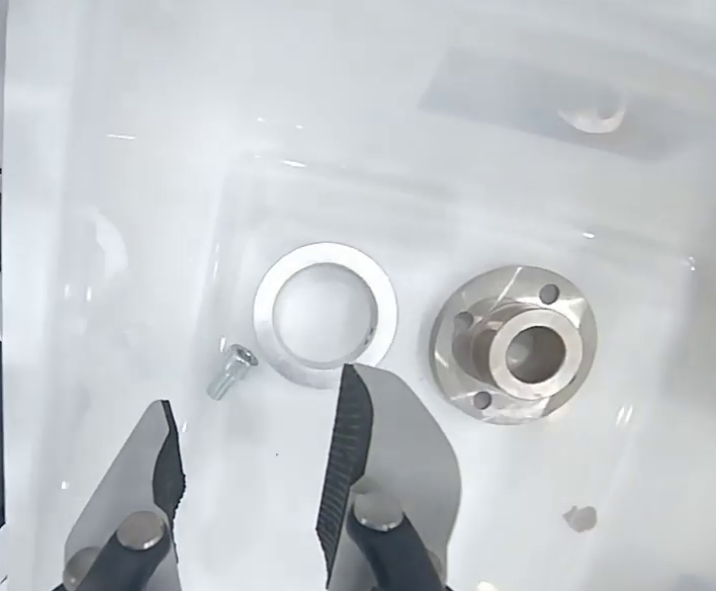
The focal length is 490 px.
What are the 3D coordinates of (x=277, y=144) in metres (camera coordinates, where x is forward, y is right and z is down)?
(0.190, -0.030, -0.055)

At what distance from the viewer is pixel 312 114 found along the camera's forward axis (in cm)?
18.9

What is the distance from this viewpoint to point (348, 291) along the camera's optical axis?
19.8 centimetres

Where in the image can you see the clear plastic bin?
(649, 103)

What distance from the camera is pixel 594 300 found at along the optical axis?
0.21 metres

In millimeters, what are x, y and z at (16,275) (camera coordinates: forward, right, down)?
(176, -132, -9)

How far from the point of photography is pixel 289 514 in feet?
0.66

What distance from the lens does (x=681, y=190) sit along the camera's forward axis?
20.1 centimetres

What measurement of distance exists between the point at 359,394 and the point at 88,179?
142 millimetres

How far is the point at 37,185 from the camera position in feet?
0.58

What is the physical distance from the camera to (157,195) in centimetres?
18.7

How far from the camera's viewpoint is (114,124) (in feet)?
0.60

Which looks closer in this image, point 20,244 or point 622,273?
point 20,244

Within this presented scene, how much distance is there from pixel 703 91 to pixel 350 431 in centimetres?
18.4

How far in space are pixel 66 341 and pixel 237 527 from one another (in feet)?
0.35

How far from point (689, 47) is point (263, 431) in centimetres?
21.2
